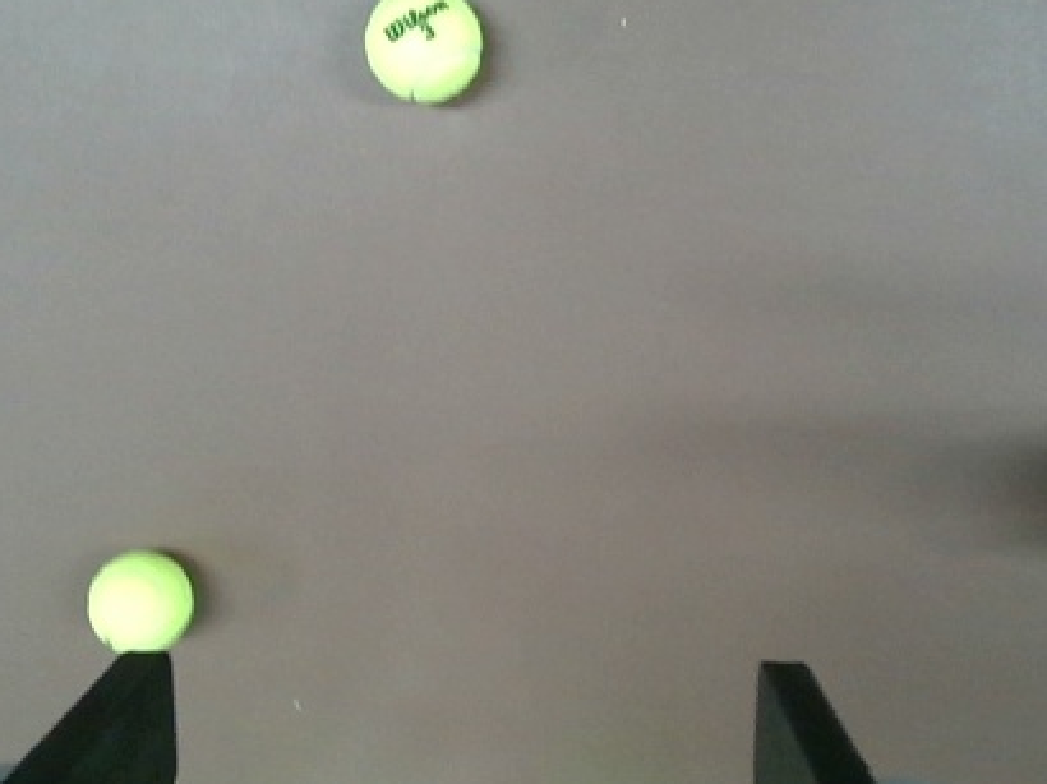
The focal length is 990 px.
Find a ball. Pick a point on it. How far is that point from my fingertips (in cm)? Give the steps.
Where the fingertips would meet: pixel (466, 717), depth ≈ 16.4 cm
Ball: pixel (422, 39), depth ≈ 56.4 cm
Forward = object depth - fingertip depth = 56.4 - 16.4 = 40.0 cm
Right of the fingertips ≈ -5.0 cm
Down from the fingertips ≈ -23.5 cm
Total distance = √(forward² + right² + down²) = √(40.0² + (-5.0)² + (-23.5)²) = 46.7 cm
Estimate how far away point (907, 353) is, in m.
0.66
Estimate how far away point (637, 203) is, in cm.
64.3
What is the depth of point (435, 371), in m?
0.67
